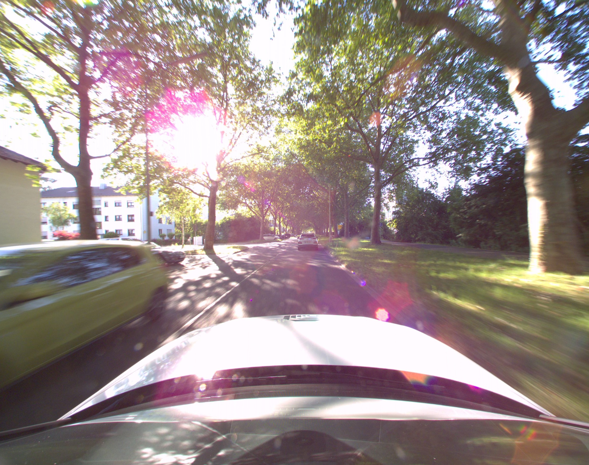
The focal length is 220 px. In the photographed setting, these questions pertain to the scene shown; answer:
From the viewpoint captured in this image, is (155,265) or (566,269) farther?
(566,269)

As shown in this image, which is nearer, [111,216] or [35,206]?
[35,206]

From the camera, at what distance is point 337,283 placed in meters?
6.53

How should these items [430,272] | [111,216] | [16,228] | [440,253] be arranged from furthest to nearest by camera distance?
1. [111,216]
2. [16,228]
3. [440,253]
4. [430,272]

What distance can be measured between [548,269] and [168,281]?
27.2 ft

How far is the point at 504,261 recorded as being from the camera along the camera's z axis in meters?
7.83

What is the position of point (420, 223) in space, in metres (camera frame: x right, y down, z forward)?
(13.85, -0.80, 25.09)

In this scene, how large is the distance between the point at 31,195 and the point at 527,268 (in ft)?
91.2

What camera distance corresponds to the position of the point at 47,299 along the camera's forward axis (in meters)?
2.34

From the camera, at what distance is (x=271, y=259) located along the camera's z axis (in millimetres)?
12832

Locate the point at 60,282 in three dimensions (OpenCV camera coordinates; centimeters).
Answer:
(-268, 57, 248)

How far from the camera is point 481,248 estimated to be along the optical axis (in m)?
14.0

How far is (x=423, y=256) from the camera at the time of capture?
10.3 meters

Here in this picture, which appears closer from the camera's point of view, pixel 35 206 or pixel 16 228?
pixel 16 228

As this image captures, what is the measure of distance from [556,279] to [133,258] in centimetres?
831

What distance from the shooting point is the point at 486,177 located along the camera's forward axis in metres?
13.0

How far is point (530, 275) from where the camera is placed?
5152 millimetres

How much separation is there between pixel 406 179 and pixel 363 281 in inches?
765

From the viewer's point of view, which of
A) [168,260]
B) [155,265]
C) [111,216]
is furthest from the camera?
[111,216]

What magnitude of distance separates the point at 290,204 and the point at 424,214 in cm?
4613

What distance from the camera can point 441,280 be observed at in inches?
219

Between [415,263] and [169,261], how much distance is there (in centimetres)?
827

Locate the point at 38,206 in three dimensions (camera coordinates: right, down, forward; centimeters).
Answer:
(-1965, -189, 1667)
